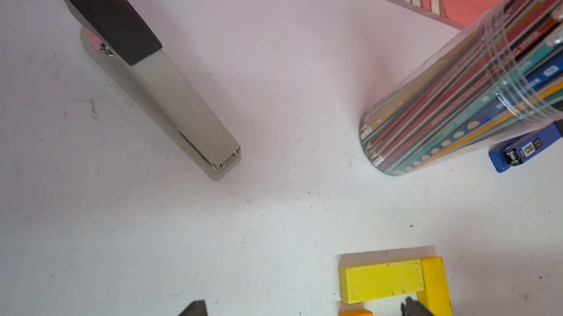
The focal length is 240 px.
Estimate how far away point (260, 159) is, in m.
0.22
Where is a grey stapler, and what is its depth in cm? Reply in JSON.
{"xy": [122, 45], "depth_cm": 15.2}
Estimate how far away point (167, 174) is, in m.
0.19
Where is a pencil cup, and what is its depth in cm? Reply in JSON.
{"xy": [467, 102], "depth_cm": 16.7}
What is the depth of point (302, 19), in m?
0.27
